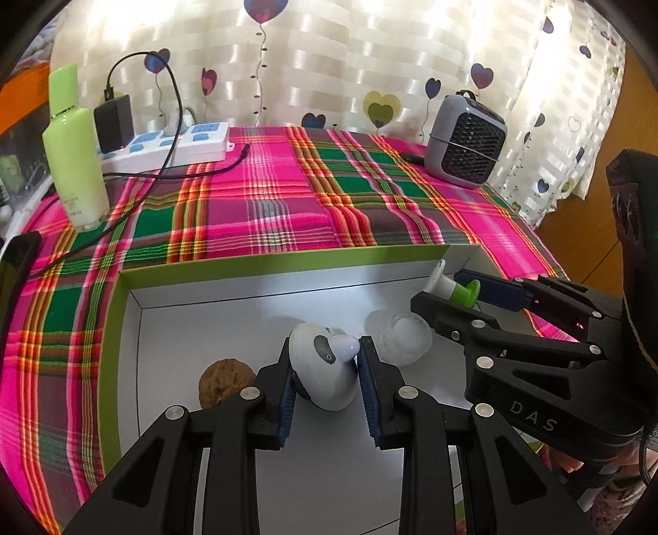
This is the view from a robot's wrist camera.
If I'm looking through this camera, how far away is the spot at (278,408)?
around 7.3 centimeters
I'd like the distance from the camera to the spot at (459,97).
around 23.2 centimeters
is the spot at (469,154) behind the spot at (494,409) depth-wise
yes
depth from camera for the spot at (371,63)
around 31.1 centimeters
Find the distance between the spot at (154,252) and the camera.
around 14.9 centimeters
What distance separates the spot at (278,408) from the spot at (459,97)?
around 37.0 centimeters
